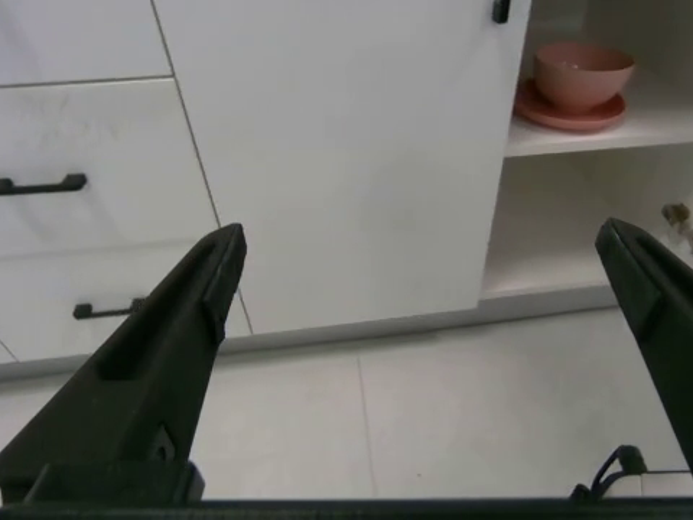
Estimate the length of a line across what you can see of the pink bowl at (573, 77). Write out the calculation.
True size ≈ 12.9 cm
Edges: (534, 71), (624, 86)
Size in the image = √((624 - 534)² + (86 - 71)²) = 91 px
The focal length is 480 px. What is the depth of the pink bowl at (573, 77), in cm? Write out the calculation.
Distance = focal length · true size / size in the image = 480 · 12.9 / 91 = 68.0 cm
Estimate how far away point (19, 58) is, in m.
0.48
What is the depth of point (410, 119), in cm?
58.8
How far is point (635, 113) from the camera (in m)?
0.74
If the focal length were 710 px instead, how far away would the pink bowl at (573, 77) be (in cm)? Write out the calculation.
Distance = focal length · true size / size in the image = 710 · 12.9 / 91 = 100.6 cm
